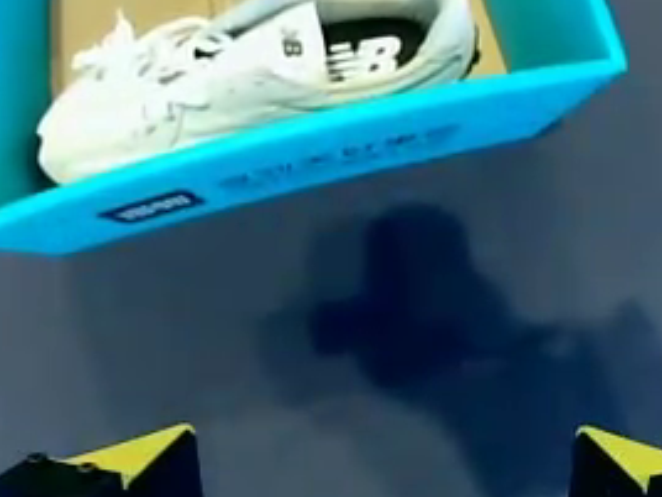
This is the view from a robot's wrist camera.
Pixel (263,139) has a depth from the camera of 22.3 cm.
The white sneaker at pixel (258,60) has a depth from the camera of 25.9 cm.
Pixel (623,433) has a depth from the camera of 35.1 cm.
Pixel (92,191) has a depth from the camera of 22.4 cm.
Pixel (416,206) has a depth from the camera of 36.2 cm.
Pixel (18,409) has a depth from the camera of 35.9 cm.
